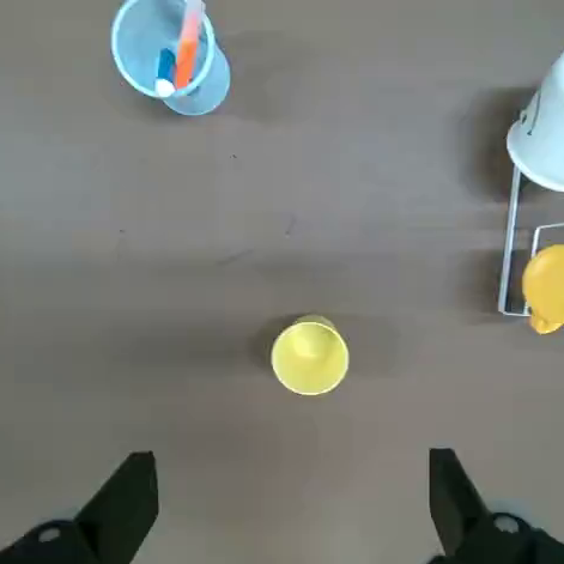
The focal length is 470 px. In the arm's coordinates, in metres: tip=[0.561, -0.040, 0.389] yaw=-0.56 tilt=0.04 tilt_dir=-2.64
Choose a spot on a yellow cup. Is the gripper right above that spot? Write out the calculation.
Yellow cup: pixel (310, 355)
Spot straight below the gripper: (322, 286)
Error right in the image ≈ -0.012 m
Error up in the image ≈ -0.063 m
Image right, in the arm's axes = (cos(yaw), sin(yaw)) = (cos(-0.56), sin(-0.56)) = (0.847, -0.531)
Image up, in the arm's axes = (-sin(yaw), cos(yaw)) = (0.531, 0.847)
Move = error right · image right + error up · image up = -0.012 · (0.847, -0.531) + (-0.063) · (0.531, 0.847) = (-0.044, -0.047) m
New position = tip + move = (0.561, -0.040) + (-0.044, -0.047) = (0.517, -0.087) m
Distance to move = √((-0.044)² + (-0.047)²) = 0.064 m
Lined up (within 0.02 m)? 0.064 ≥ 0.02, so no
